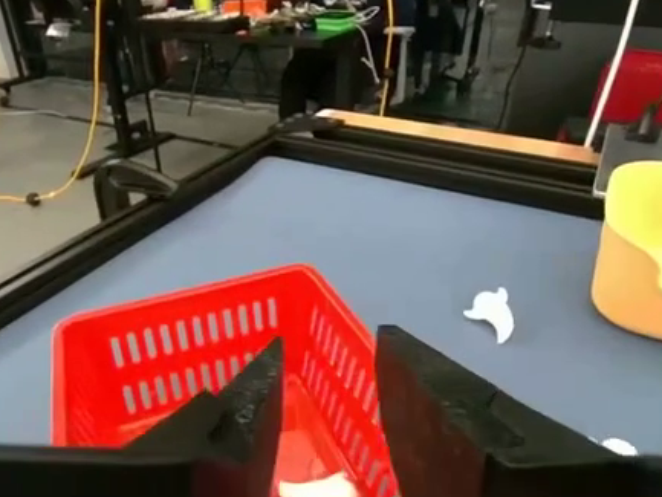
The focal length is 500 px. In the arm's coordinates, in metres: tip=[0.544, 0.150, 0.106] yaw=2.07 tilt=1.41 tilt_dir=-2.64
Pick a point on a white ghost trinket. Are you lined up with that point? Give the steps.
White ghost trinket: at (490, 309)
Going straight down, the gripper lands: below the picture
Error right in the picture ≈ 0.111 m
Error up in the picture ≈ 0.146 m
Picture right, in the arm's axes = (cos(yaw), sin(yaw)) = (cos(2.07), sin(2.07)) = (-0.479, 0.878)
Picture up, in the arm's axes = (-sin(yaw), cos(yaw)) = (-0.878, -0.479)
Move = error right × picture right + error up × picture up = 0.111 × (-0.479, 0.878) + 0.146 × (-0.878, -0.479) = (-0.181, 0.028) m
Goal = tip + move = (0.544, 0.150) + (-0.181, 0.028) = (0.363, 0.178) m
Distance to move = √((-0.181)² + 0.028²) = 0.183 m
Lined up (within 0.02 m)? 0.183 ≥ 0.02, so no
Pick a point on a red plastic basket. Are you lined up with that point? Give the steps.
Red plastic basket: at (153, 349)
Going straight down, the gripper lands: below the picture
Error right in the picture ≈ -0.062 m
Error up in the picture ≈ 0.082 m
Picture right, in the arm's axes = (cos(yaw), sin(yaw)) = (cos(2.07), sin(2.07)) = (-0.479, 0.878)
Picture up, in the arm's axes = (-sin(yaw), cos(yaw)) = (-0.878, -0.479)
Move = error right × picture right + error up × picture up = -0.062 × (-0.479, 0.878) + 0.082 × (-0.878, -0.479) = (-0.042, -0.094) m
Goal = tip + move = (0.544, 0.150) + (-0.042, -0.094) = (0.502, 0.056) m
Distance to move = √((-0.042)² + (-0.094)²) = 0.103 m
Lined up (within 0.02 m)? 0.103 ≥ 0.02, so no
